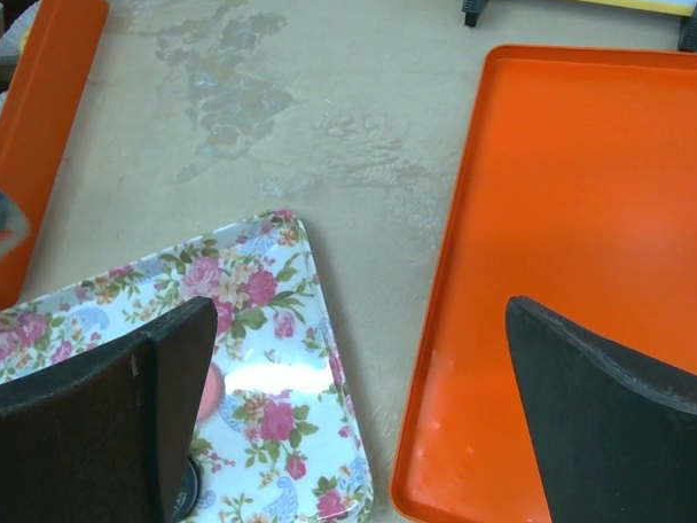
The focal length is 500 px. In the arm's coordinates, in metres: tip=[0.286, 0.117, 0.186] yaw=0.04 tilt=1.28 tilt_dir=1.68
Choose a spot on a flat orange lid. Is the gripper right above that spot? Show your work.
Flat orange lid: pixel (649, 202)
Where the gripper would land: (432, 379)
Offset right in the picture: about 0.143 m
Offset up in the picture: about 0.104 m
Picture right, in the arm's axes = (cos(yaw), sin(yaw)) = (cos(0.04), sin(0.04)) = (0.999, 0.040)
Picture up, in the arm's axes = (-sin(yaw), cos(yaw)) = (-0.040, 0.999)
Move = offset right * picture right + offset up * picture up = 0.143 * (0.999, 0.040) + 0.104 * (-0.040, 0.999) = (0.139, 0.110) m
Target = tip + move = (0.286, 0.117) + (0.139, 0.110) = (0.425, 0.227) m
Length of the move = sqrt(0.139^2 + 0.110^2) = 0.177 m
Lined up (within 0.02 m)? 0.177 >= 0.02, so no
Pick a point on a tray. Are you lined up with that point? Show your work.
Tray: pixel (259, 271)
Where the gripper would land: (432, 379)
Offset right in the picture: about -0.118 m
Offset up in the picture: about 0.079 m
Picture right, in the arm's axes = (cos(yaw), sin(yaw)) = (cos(0.04), sin(0.04)) = (0.999, 0.040)
Picture up, in the arm's axes = (-sin(yaw), cos(yaw)) = (-0.040, 0.999)
Move = offset right * picture right + offset up * picture up = -0.118 * (0.999, 0.040) + 0.079 * (-0.040, 0.999) = (-0.121, 0.074) m
Target = tip + move = (0.286, 0.117) + (-0.121, 0.074) = (0.165, 0.191) m
Length of the move = sqrt((-0.121)^2 + 0.074^2) = 0.142 m
Lined up (within 0.02 m)? 0.142 >= 0.02, so no
